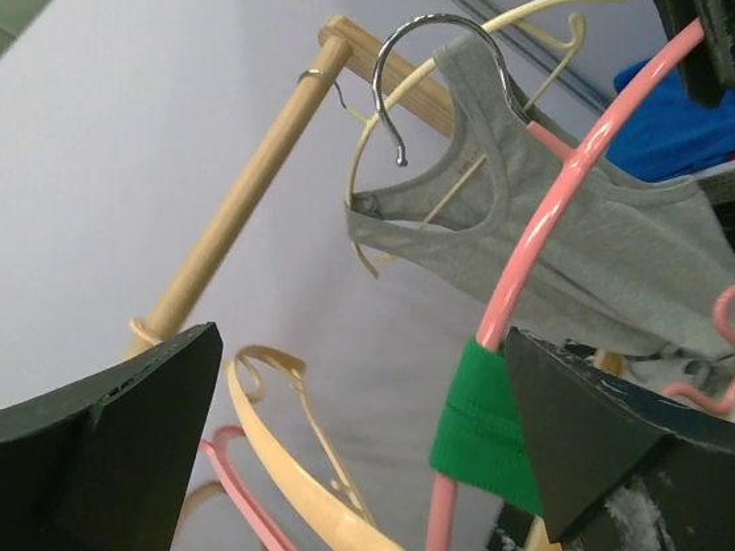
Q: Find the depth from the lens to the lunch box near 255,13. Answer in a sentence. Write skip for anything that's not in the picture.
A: skip
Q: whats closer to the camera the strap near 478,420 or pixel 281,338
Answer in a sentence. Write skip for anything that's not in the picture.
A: Between the strap near 478,420 and pixel 281,338, the lens is nearest to the strap near 478,420.
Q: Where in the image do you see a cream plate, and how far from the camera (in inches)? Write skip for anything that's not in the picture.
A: skip
